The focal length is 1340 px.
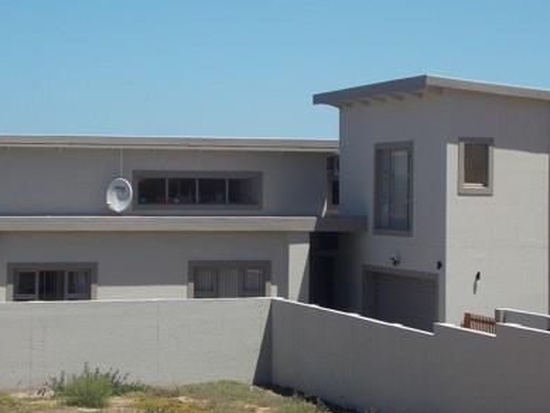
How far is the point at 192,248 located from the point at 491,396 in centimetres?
1045

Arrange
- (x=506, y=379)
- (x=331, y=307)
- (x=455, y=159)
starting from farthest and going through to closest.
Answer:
(x=331, y=307) > (x=455, y=159) > (x=506, y=379)

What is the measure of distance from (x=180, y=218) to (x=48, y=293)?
304 cm

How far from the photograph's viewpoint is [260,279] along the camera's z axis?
27965mm

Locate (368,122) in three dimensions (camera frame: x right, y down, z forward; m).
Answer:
(1.91, -1.72, 27.27)

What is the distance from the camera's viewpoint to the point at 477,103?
2445 centimetres

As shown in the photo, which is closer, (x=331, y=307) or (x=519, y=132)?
(x=519, y=132)

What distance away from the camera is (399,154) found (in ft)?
85.8

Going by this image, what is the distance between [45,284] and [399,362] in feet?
29.5

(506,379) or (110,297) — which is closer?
(506,379)

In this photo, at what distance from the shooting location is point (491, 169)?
24.5 meters

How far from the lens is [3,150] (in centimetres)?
2754

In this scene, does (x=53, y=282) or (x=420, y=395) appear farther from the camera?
(x=53, y=282)

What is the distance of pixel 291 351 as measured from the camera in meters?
24.6

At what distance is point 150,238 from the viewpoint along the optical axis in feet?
89.8

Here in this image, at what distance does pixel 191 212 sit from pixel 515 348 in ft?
39.6

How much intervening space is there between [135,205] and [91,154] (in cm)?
141

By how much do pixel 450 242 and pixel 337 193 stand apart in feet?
20.3

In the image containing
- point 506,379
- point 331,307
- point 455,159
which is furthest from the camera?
point 331,307

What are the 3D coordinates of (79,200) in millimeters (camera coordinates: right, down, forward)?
(-4063, -133, 27937)

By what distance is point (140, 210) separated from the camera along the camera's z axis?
28310 millimetres

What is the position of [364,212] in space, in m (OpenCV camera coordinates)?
(1.83, 0.13, 27.40)

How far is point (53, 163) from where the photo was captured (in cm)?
2787
